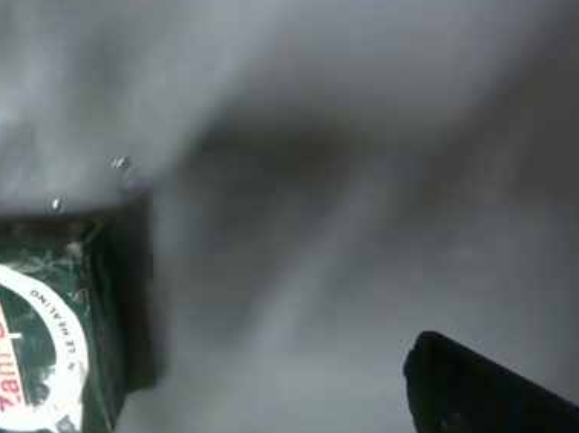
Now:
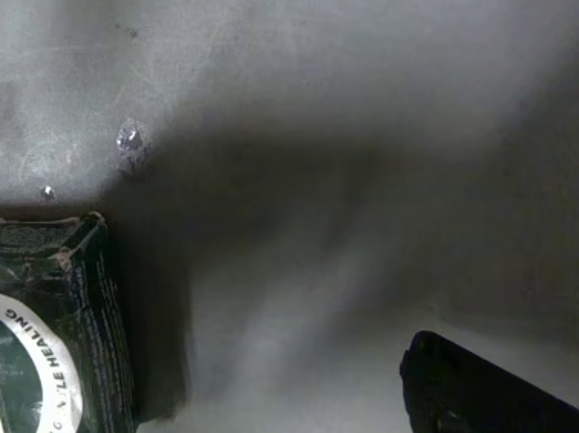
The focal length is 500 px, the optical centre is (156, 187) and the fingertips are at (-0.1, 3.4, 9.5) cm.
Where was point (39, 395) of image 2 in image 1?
[53, 360]
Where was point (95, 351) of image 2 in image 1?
[98, 322]
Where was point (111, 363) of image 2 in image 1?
[109, 336]
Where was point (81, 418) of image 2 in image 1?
[87, 377]
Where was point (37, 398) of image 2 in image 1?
[52, 363]
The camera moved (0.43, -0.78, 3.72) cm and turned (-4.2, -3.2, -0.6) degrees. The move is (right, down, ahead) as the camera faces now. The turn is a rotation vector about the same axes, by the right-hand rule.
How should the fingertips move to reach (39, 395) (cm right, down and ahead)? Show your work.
In image 1: (53, 360)
Lens distortion: small
With the camera's turn undone = (53, 360) rotated by (4.2, 3.2, 0.6) degrees = (82, 318)
Disparity in y = 318 - 395 = -77 px
Pixels from centre = 318 - 187 = 131 px
Depth = (focal length * move down - pixels from centre * move ahead) / disparity = (500 * (-0.78) - 131 * 3.72) / (-77) = (-390 - 487.32) / (-77) = -877.32 / (-77) = 11.4 cm
Right of the camera = (x - centre x) * depth / focal length = (39 - 156) * 11.4 / 500 = -2.7 cm
Down from the camera = (y - centre y) * depth / focal length = (395 - 187) * 11.4 / 500 = 4.7 cm
From the fingertips = (right, down, depth) - fingertips = (-2.7, 4.7, 11.4) - (-0.1, 3.4, 9.5) = (-2.6, 1.3, 1.9) cm
If I closed now, would that point be between the fingertips? no
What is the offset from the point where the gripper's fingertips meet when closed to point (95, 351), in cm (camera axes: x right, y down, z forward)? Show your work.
In image 1: (98, 322)
Lens distortion: small
With the camera's turn undone = (98, 322) rotated by (4.2, 3.2, 0.6) degrees = (126, 282)
Disparity in y = 282 - 351 = -69 px
Pixels from centre = 282 - 187 = 95 px
Depth = (focal length * move down - pixels from centre * move ahead) / disparity = (500 * (-0.78) - 95 * 3.72) / (-69) = (-390 - 353.4) / (-69) = -743.4 / (-69) = 10.8 cm
Right of the camera = (x - centre x) * depth / focal length = (95 - 156) * 10.8 / 500 = -1.3 cm
Down from the camera = (y - centre y) * depth / focal length = (351 - 187) * 10.8 / 500 = 3.5 cm
From the fingertips = (right, down, depth) - fingertips = (-1.3, 3.5, 10.8) - (-0.1, 3.4, 9.5) = (-1.2, 0.1, 1.3) cm
If I closed now, would that point be between the fingertips? maybe
